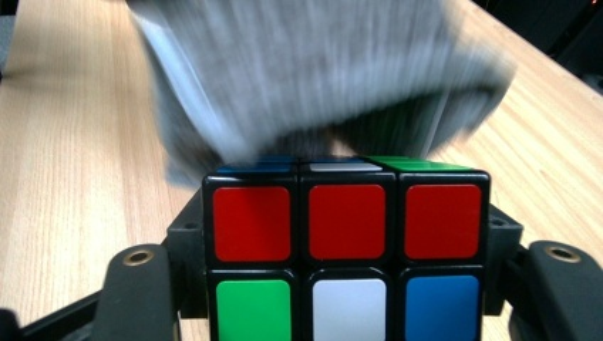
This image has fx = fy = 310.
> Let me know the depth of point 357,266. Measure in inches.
~2.6 in
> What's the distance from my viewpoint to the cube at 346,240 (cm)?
~6.6 cm
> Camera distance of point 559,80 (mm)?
~376 mm
